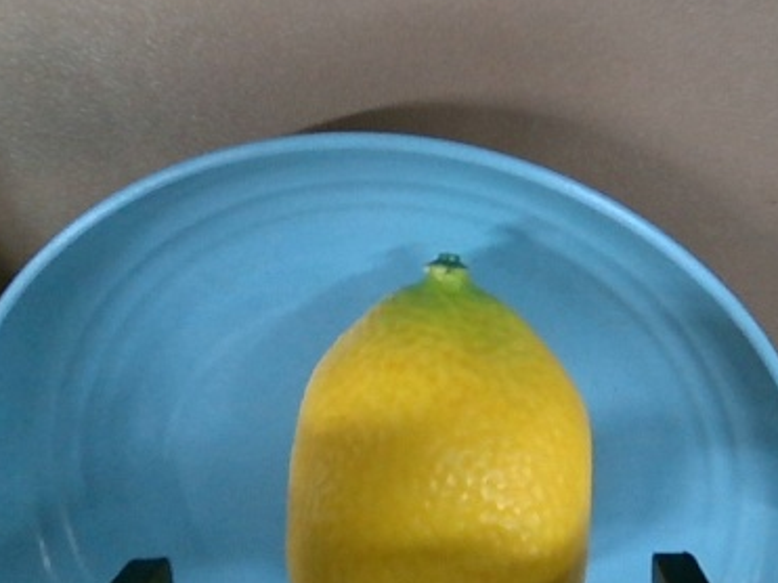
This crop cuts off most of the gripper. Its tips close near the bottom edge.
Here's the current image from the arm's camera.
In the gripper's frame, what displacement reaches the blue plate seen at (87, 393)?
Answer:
7.7cm left, 2.9cm up, 2.6cm forward
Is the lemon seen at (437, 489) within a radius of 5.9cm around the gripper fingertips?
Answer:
yes
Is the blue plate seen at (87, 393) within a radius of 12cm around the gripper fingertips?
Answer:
yes
